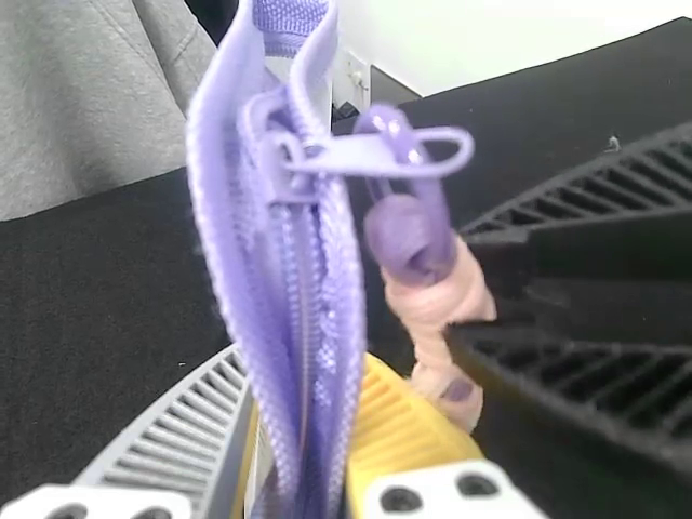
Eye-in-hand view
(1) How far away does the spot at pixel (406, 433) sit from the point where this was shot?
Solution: 9.1 centimeters
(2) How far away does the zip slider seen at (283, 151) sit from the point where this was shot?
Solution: 8.5 centimeters
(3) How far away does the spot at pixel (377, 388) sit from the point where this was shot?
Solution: 10.3 centimeters
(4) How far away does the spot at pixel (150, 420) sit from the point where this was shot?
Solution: 8.9 centimeters
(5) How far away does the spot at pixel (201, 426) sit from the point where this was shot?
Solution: 9.2 centimeters
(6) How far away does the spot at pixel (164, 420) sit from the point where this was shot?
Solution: 9.0 centimeters
